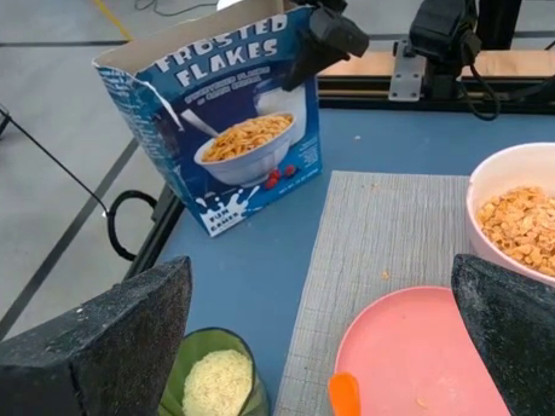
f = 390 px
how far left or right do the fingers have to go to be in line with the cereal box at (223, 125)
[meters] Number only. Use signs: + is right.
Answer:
-0.096
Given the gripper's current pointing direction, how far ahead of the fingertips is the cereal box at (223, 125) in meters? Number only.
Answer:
0.357
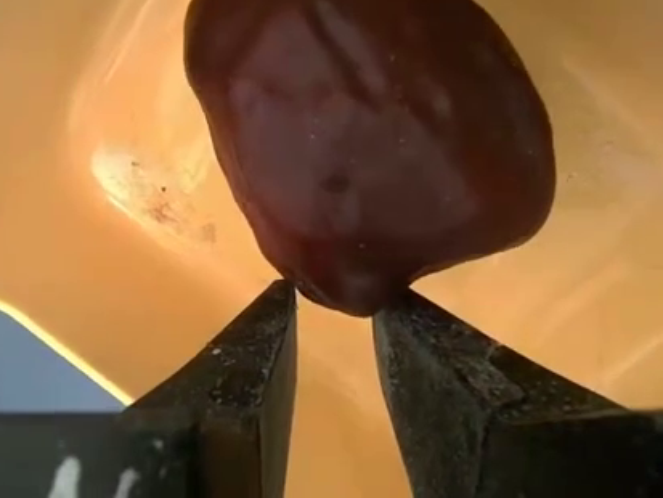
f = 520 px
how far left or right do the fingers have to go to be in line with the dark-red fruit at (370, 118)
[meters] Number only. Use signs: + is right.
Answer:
+0.003
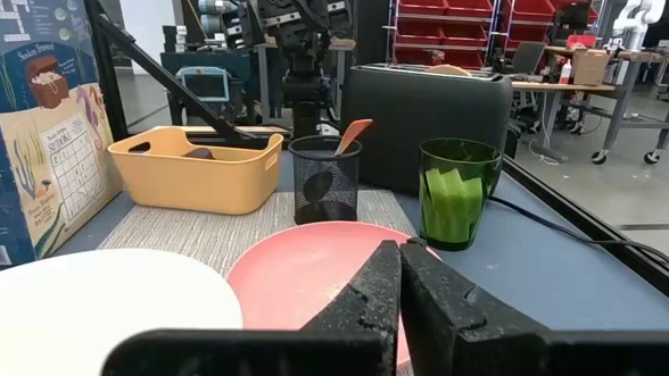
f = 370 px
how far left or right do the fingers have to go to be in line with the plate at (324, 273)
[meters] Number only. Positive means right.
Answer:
-0.046
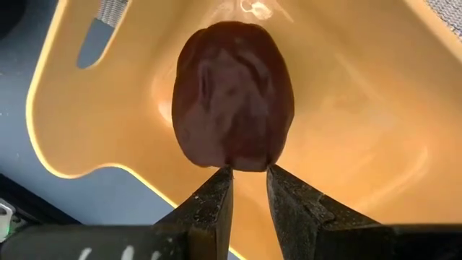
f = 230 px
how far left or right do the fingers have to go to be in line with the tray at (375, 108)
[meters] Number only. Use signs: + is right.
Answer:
+0.078
